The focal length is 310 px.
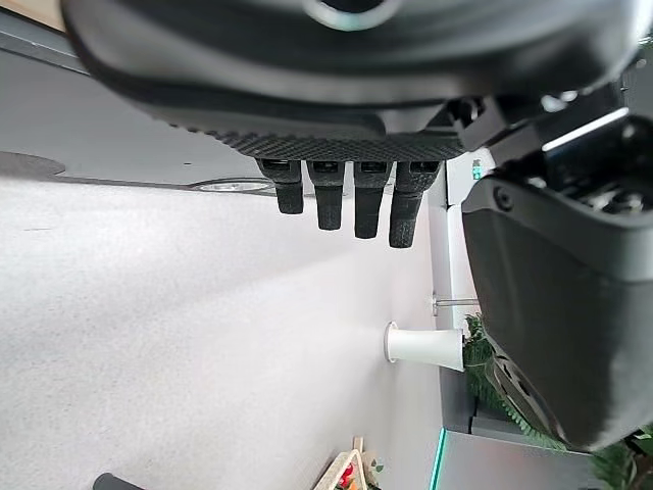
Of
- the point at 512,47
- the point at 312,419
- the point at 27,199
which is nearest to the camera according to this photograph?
the point at 512,47

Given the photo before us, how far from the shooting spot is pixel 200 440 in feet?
2.250

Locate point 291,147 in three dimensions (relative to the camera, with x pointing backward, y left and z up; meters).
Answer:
(-0.079, 0.014, 0.028)

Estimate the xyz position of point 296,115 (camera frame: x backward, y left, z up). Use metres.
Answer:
(-0.054, 0.008, 0.025)

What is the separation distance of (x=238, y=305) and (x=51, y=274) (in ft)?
1.311

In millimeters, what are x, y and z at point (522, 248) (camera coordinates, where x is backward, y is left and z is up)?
(-65, -37, 2)

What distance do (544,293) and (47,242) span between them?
635 millimetres

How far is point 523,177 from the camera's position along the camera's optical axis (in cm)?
6.0

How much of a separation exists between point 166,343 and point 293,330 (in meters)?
0.445

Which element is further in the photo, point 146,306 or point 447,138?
point 146,306

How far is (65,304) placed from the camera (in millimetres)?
479

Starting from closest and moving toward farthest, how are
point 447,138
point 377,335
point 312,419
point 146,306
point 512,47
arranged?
point 512,47
point 447,138
point 146,306
point 312,419
point 377,335

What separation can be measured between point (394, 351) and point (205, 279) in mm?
1355

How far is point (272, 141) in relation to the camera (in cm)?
7.7

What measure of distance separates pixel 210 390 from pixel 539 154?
819 mm

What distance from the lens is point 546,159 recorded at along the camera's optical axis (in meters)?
0.055

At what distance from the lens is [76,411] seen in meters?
0.479

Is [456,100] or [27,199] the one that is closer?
[456,100]

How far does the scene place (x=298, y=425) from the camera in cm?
102.7

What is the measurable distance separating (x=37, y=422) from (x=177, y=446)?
26.6 cm

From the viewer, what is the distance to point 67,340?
1.568 ft

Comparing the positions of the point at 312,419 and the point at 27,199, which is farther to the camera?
the point at 312,419

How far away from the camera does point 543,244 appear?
0.197 feet
